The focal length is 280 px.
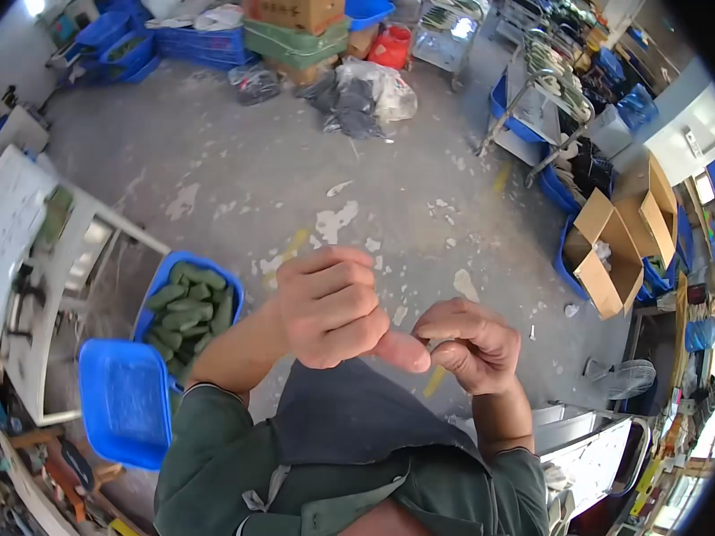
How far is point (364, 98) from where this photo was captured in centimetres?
151.0

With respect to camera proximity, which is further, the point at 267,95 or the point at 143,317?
the point at 267,95

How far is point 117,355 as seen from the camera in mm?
896

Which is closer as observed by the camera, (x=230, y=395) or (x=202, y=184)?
(x=230, y=395)

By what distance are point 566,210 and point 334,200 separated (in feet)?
4.897

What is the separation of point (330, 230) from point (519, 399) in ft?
4.183

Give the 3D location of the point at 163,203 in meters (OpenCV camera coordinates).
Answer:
(-1.204, -0.417, 1.389)

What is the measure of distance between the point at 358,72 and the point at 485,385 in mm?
1803

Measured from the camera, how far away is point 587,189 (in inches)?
50.50

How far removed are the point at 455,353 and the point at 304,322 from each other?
105 millimetres

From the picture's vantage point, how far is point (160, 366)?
887mm

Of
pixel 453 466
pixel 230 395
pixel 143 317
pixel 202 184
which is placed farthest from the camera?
pixel 202 184

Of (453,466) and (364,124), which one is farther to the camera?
(364,124)

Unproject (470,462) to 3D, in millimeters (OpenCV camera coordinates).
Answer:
(123, 201, 218)

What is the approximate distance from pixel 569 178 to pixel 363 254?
1.893 m

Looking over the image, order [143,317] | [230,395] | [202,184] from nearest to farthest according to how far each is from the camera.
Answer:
1. [230,395]
2. [143,317]
3. [202,184]

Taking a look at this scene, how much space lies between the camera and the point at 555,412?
3.542 ft

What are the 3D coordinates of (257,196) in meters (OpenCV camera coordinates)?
(-0.555, -0.408, 1.447)

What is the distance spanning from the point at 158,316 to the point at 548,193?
96.04 inches

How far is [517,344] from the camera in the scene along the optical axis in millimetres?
178

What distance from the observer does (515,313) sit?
1400 mm

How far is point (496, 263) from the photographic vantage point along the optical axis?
1464 mm

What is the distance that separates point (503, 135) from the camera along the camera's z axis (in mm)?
1479
